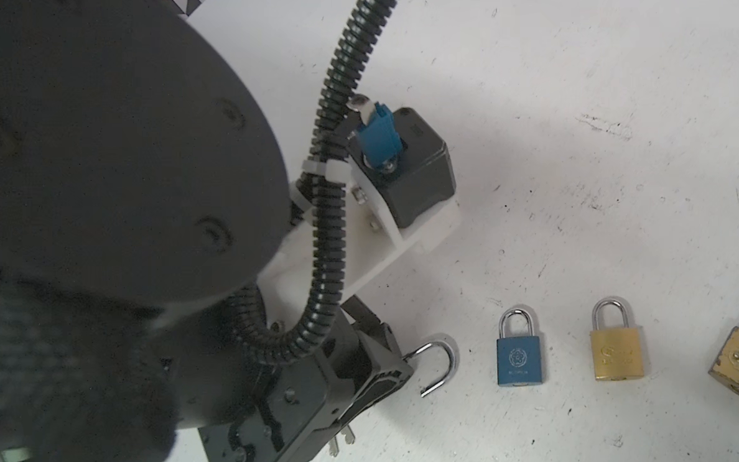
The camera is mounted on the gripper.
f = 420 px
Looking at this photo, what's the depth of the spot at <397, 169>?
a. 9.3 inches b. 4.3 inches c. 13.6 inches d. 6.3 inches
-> d
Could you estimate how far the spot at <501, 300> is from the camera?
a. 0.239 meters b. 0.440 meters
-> a
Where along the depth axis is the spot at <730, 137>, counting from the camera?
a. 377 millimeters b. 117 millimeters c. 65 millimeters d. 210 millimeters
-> d
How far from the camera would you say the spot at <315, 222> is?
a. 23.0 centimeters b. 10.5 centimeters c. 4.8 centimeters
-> b
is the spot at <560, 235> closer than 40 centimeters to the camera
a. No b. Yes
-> b
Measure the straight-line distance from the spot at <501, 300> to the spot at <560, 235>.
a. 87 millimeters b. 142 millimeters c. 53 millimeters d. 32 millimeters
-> c
